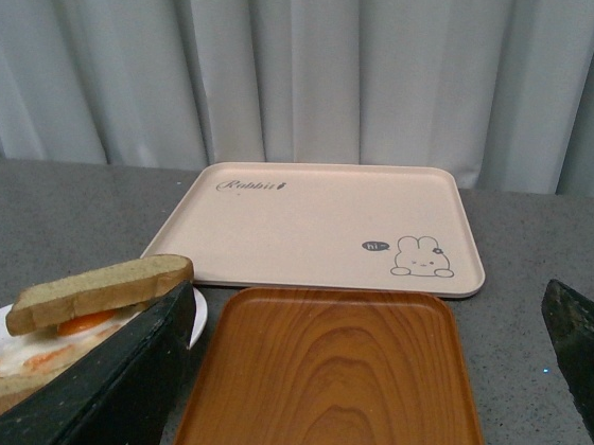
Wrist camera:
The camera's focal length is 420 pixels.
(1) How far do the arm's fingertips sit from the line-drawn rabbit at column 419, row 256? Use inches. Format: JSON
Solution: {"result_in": 15.8}
